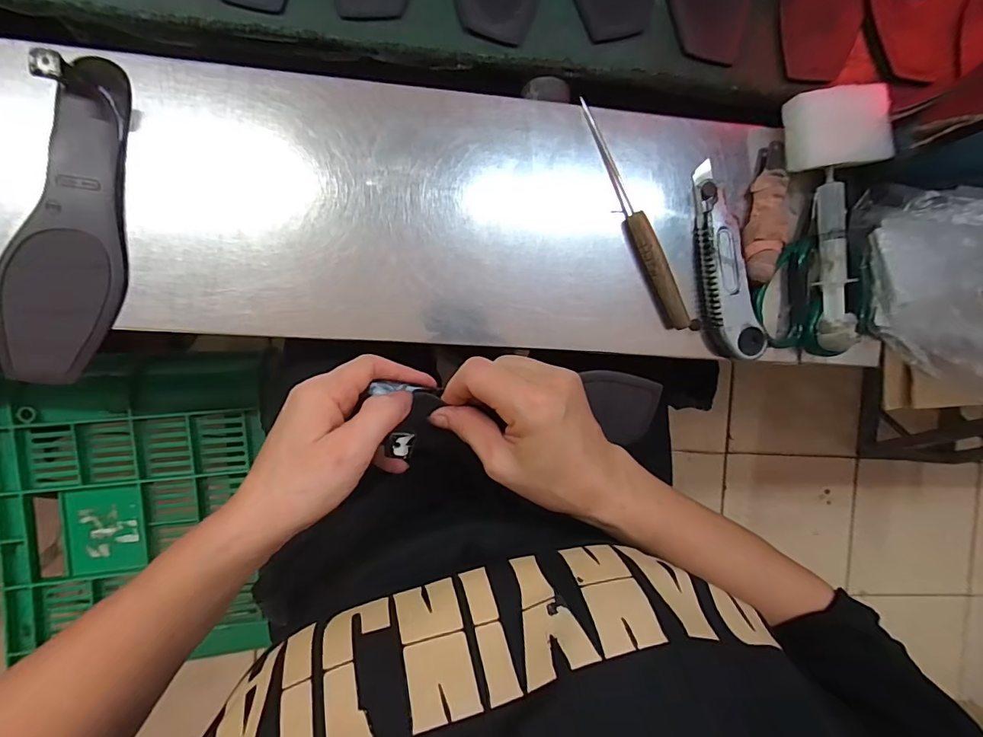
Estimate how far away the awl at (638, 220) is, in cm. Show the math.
Edges: (580, 98), (688, 329)
True span parallel to the image plane ≈ 20.3 cm
Span in the image = √((688 − 580)² + (329 − 98)²) = 255 px
Focal length ≈ 460 px
Distance from the camera = focal length × true span / span in the image = 460 × 20.3 / 255 = 36.6 cm
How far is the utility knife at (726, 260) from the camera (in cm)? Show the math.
Edges: (703, 161), (751, 360)
True span parallel to the image plane ≈ 16.5 cm
Span in the image = √((751 − 703)² + (360 − 161)²) = 205 px
Distance from the camera = focal length × true span / span in the image = 460 × 16.5 / 205 = 37.0 cm
